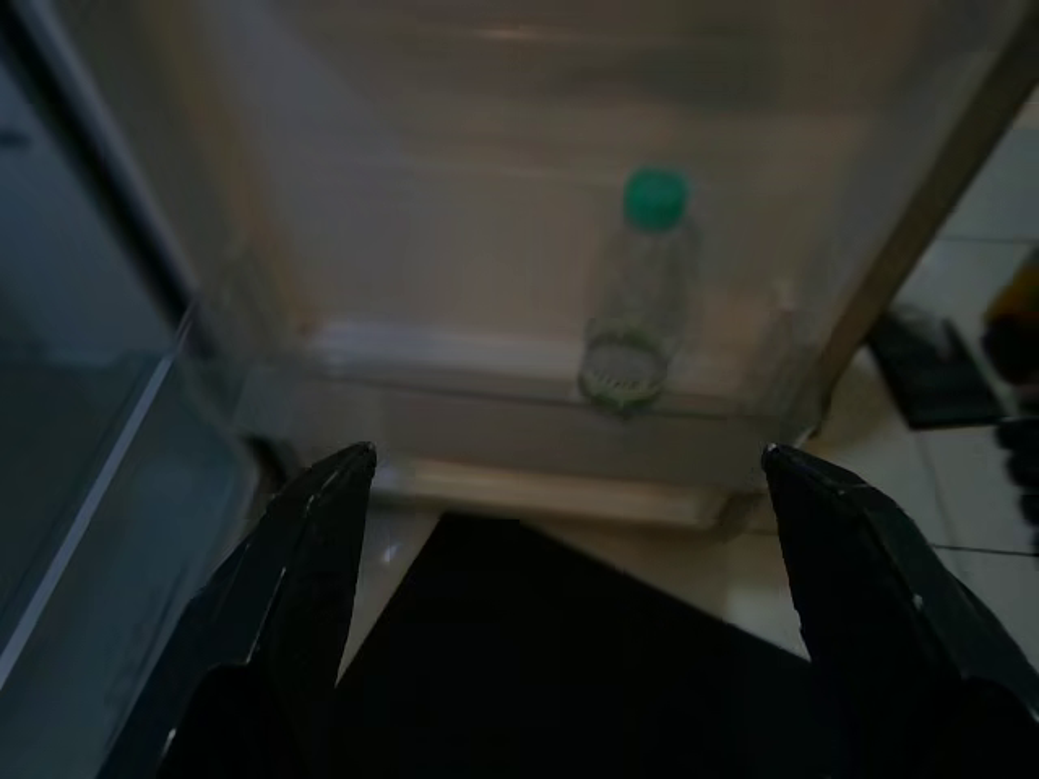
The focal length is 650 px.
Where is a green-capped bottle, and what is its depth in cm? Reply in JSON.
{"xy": [635, 294], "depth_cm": 37.1}
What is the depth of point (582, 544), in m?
0.792
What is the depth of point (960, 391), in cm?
89.9
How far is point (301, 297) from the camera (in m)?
0.528
